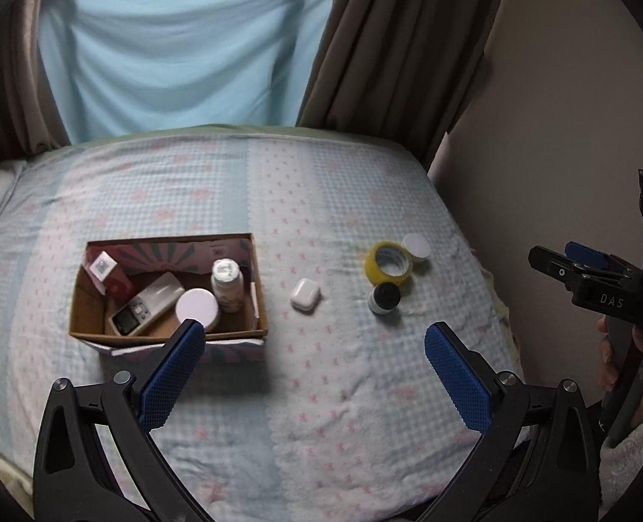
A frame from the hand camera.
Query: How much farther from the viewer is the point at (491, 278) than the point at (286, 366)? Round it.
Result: 23 centimeters
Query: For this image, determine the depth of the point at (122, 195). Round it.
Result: 50 centimeters
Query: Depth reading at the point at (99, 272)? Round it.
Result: 29 centimeters
